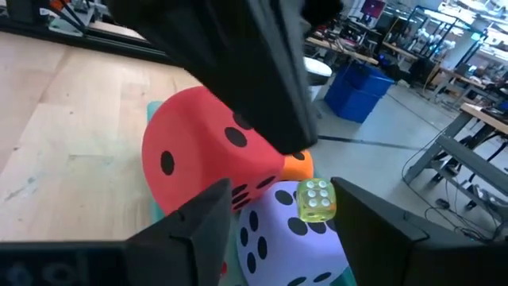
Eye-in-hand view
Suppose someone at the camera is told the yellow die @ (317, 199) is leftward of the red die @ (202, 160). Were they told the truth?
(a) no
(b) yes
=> (a)
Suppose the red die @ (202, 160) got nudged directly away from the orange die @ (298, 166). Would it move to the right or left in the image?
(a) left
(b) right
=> (a)
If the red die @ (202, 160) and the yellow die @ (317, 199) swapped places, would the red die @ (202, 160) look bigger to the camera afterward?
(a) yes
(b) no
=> (a)
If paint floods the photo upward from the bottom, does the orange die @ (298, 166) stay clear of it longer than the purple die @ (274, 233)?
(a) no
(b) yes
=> (b)
